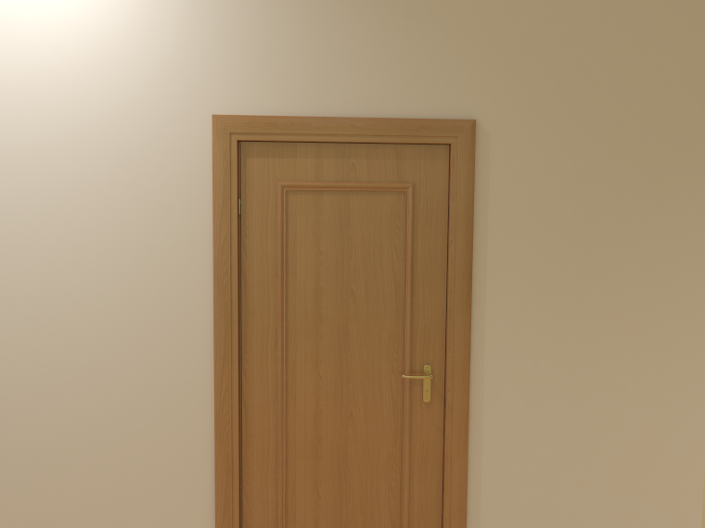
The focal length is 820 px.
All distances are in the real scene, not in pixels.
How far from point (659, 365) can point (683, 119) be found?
1.02 m

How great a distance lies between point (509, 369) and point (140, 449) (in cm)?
152

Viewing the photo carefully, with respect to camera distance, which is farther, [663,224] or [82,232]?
[663,224]

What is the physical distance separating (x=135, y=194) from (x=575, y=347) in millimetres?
1870

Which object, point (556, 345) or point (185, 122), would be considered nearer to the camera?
point (185, 122)

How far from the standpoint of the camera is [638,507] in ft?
11.4

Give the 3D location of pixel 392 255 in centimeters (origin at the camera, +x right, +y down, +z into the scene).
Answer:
(16, -3, 329)

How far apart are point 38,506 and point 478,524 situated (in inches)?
69.9

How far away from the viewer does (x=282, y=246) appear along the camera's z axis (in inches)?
128

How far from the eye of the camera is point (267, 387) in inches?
129

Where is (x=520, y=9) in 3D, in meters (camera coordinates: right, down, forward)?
(0.66, -1.00, 3.28)

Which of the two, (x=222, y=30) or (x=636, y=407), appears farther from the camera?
(x=636, y=407)

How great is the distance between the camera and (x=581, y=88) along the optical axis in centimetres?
333

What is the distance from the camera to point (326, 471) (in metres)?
3.32

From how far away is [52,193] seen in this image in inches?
123

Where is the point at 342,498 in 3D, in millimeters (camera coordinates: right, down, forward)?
(-40, 963, 3339)

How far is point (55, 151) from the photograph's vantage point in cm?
312

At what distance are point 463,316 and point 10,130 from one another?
188cm

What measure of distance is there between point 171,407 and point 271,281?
0.64m

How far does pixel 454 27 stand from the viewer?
325cm

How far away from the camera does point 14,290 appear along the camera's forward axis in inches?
124
